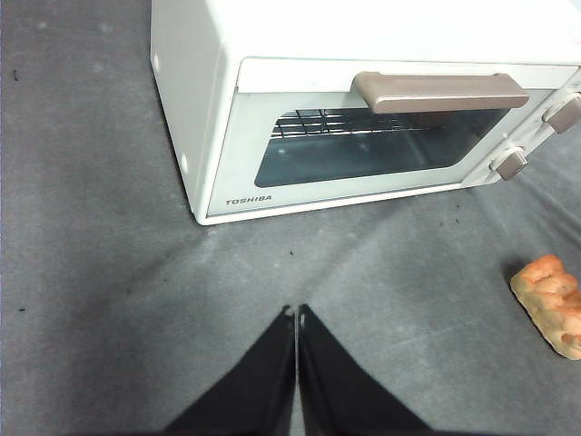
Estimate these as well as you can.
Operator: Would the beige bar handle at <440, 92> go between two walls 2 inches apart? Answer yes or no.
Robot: Yes.
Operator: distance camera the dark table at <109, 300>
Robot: About 12.6 inches.
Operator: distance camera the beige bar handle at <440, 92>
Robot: About 10.5 inches.
